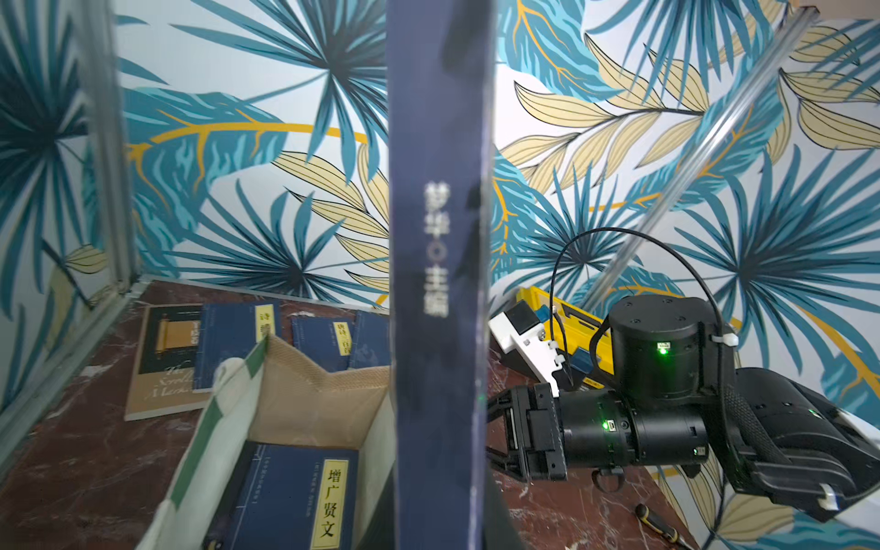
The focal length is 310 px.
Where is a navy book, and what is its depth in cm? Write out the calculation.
Location: (294, 508)
Endpoints: (239, 496), (354, 504)
Size in the image = √((354 − 239)² + (504 − 496)²) = 115 px
Real size ≈ 13.1 cm
Distance from the camera = focal length × real size ÷ size in the image = 310 × 13.1 ÷ 115 = 35.3 cm
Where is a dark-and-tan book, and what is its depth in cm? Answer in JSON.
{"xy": [160, 390], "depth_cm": 45.6}
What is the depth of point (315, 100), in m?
0.552
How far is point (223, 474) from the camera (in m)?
0.302
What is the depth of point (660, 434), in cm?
23.2
